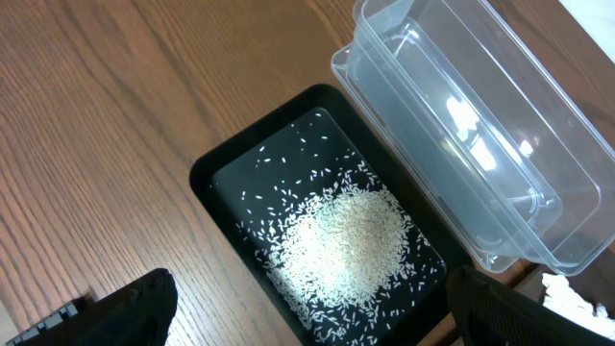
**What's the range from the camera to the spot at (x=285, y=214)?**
About 0.337 meters from the camera.

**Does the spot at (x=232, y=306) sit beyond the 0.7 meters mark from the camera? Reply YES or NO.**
NO.

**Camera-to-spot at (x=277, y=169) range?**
0.347 meters from the camera.

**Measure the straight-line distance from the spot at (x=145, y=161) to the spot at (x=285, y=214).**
Straight line: 0.160 meters.

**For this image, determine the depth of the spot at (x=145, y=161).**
The camera is 0.331 meters from the spot at (x=145, y=161).

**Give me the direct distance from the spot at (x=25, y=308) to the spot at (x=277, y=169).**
Around 0.270 meters, point to point.

